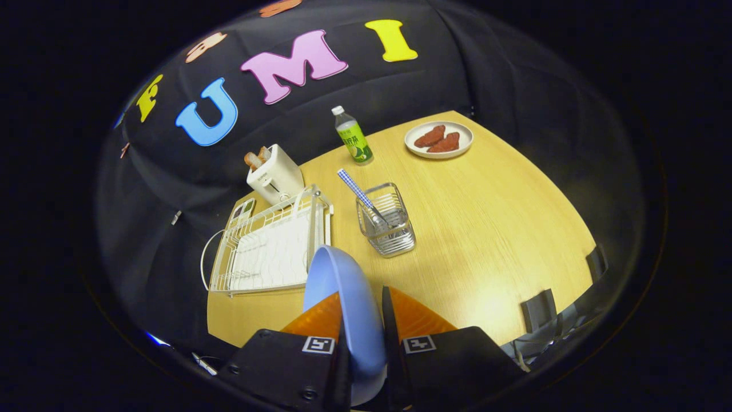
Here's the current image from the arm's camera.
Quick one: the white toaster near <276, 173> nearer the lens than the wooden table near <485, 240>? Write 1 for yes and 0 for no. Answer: 0
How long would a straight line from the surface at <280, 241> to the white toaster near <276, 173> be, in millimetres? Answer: 215mm
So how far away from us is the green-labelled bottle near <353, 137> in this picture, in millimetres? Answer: 448mm
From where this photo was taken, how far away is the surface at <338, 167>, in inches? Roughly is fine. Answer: 23in
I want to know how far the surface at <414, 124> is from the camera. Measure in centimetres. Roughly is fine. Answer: 59cm
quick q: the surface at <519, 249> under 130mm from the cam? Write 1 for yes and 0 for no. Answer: 0
